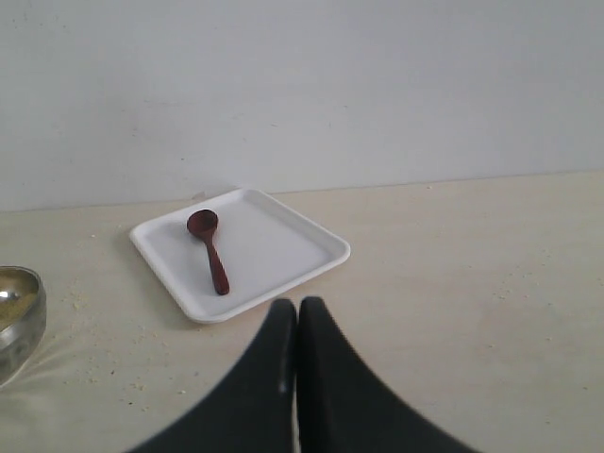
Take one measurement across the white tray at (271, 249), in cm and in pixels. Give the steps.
Actual size ≈ 19.5 cm
Opposite edges: (162, 282), (302, 216)
Size in the image = √((302 - 162)² + (282 - 216)²) = 155 px
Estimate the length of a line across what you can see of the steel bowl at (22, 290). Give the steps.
Actual size ≈ 9.1 cm
Opposite edges: (23, 268), (23, 363)
Size in the image = 363 - 268 = 95 px
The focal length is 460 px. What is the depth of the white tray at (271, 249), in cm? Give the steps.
Distance from the camera = focal length · actual size / size in the image = 460 · 19.5 / 155 = 57.9 cm
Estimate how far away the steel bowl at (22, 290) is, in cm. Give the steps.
Distance from the camera = focal length · actual size / size in the image = 460 · 9.1 / 95 = 44.1 cm
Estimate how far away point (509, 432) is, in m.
0.317
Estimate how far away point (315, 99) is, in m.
0.633
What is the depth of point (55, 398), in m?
0.383
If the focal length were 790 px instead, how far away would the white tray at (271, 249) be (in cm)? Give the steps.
Distance from the camera = focal length · actual size / size in the image = 790 · 19.5 / 155 = 99.4 cm
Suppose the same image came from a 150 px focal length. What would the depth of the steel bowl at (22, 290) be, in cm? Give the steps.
Distance from the camera = focal length · actual size / size in the image = 150 · 9.1 / 95 = 14.4 cm
